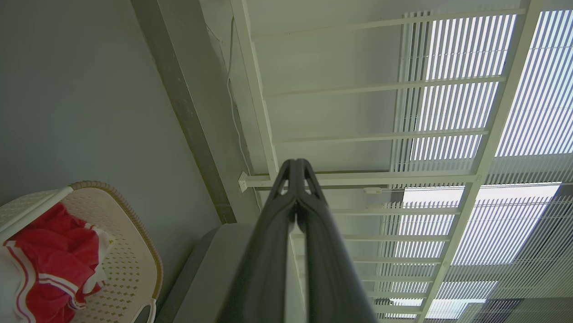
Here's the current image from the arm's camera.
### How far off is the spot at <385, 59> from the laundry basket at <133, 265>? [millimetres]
1007

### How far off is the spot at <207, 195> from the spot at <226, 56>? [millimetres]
550

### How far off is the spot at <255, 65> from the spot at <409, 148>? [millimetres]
680

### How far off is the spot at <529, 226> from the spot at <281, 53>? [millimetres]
1528

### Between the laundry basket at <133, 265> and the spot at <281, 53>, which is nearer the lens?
laundry basket at <133, 265>

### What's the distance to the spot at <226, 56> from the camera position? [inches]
33.7

